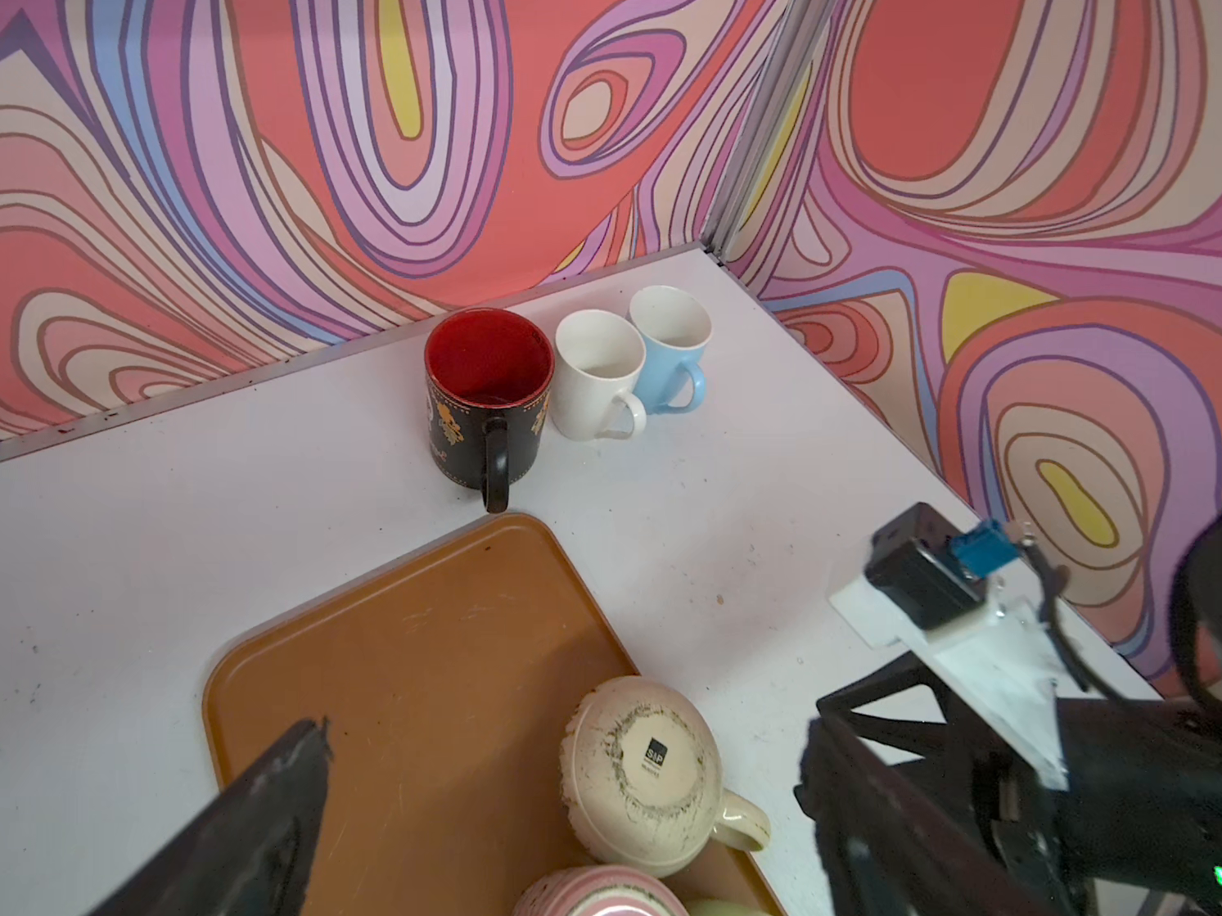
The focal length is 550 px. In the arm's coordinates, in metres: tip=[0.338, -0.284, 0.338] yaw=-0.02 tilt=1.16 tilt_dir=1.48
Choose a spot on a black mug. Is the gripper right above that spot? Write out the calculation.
Black mug: at (486, 352)
Spot straight below the gripper: (465, 882)
Gap right in the image: about -0.024 m (measured in the arm's xy plane; from this camera angle, the point appears right of the landing spot)
Gap up in the image: about 0.351 m
Image right, in the arm's axes = (cos(yaw), sin(yaw)) = (cos(-0.02), sin(-0.02)) = (1.000, -0.020)
Image up, in the arm's axes = (-sin(yaw), cos(yaw)) = (0.020, 1.000)
Move = gap right * image right + gap up * image up = -0.024 * (1.000, -0.020) + 0.351 * (0.020, 1.000) = (-0.017, 0.351) m
Target = tip + move = (0.338, -0.284) + (-0.017, 0.351) = (0.321, 0.067) m
Distance to move = sqrt((-0.017)^2 + 0.351^2) = 0.351 m
Lined up (within 0.02 m)? 0.351 >= 0.02, so no
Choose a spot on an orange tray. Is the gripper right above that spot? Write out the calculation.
Orange tray: at (448, 662)
Spot straight below the gripper: (465, 882)
Gap right in the image: about -0.026 m
Gap up in the image: about 0.121 m
Image right, in the arm's axes = (cos(yaw), sin(yaw)) = (cos(-0.02), sin(-0.02)) = (1.000, -0.020)
Image up, in the arm's axes = (-sin(yaw), cos(yaw)) = (0.020, 1.000)
Move = gap right * image right + gap up * image up = -0.026 * (1.000, -0.020) + 0.121 * (0.020, 1.000) = (-0.024, 0.122) m
Target = tip + move = (0.338, -0.284) + (-0.024, 0.122) = (0.314, -0.162) m
Distance to move = sqrt((-0.024)^2 + 0.122^2) = 0.124 m
Lined up (within 0.02 m)? 0.124 >= 0.02, so no
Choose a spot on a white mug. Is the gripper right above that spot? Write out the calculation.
White mug: at (650, 802)
Spot straight below the gripper: (465, 882)
Gap right in the image: about 0.092 m
Gap up in the image: about 0.029 m
Image right, in the arm's axes = (cos(yaw), sin(yaw)) = (cos(-0.02), sin(-0.02)) = (1.000, -0.020)
Image up, in the arm's axes = (-sin(yaw), cos(yaw)) = (0.020, 1.000)
Move = gap right * image right + gap up * image up = 0.092 * (1.000, -0.020) + 0.029 * (0.020, 1.000) = (0.093, 0.027) m
Target = tip + move = (0.338, -0.284) + (0.093, 0.027) = (0.431, -0.257) m
Distance to move = sqrt(0.093^2 + 0.027^2) = 0.097 m
Lined up (within 0.02 m)? 0.097 >= 0.02, so no
